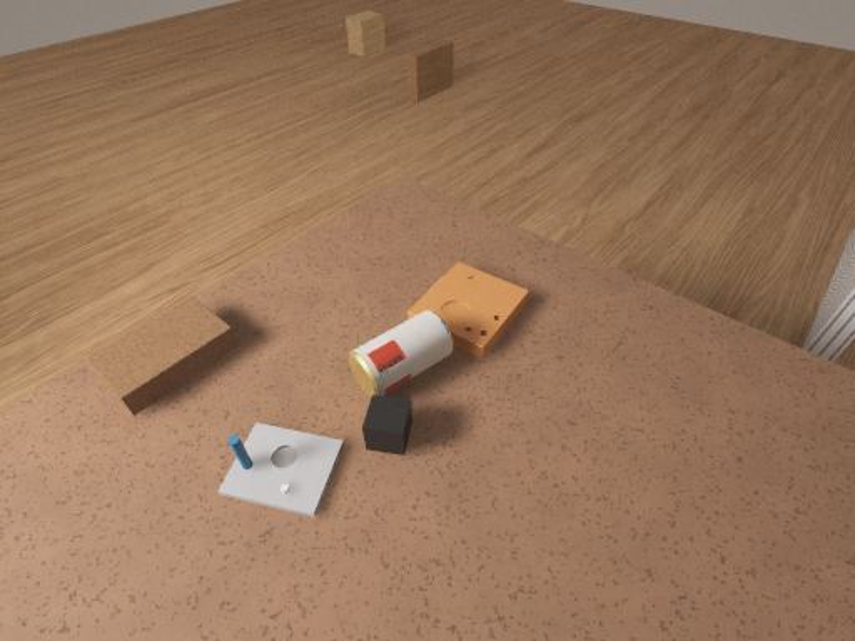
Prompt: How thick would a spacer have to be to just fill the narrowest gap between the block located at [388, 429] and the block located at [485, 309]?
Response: ~13.3 centimeters

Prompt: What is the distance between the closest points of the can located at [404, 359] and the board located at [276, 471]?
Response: ~6.2 centimeters

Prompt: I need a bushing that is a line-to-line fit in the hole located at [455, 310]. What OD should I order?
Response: ~4.2 centimeters

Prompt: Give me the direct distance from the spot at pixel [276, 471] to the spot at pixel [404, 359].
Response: ~18.9 centimeters

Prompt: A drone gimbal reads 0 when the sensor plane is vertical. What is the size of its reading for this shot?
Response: ~45°

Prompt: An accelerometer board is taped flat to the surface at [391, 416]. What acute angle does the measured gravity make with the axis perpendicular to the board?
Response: ~0°

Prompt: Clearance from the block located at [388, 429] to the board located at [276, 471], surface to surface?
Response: ~2.7 centimeters

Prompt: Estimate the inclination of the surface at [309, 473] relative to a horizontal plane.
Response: ~0°

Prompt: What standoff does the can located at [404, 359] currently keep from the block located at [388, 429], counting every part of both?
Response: ~1.3 centimeters

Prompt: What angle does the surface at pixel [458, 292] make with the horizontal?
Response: ~1°

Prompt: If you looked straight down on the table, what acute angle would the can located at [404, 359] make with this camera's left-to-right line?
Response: ~38°

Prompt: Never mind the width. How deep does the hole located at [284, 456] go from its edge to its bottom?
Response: ~0.4 centimeters

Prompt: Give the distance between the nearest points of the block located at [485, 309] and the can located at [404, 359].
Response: ~0.8 centimeters

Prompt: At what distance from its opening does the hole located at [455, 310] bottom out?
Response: ~0.3 centimeters

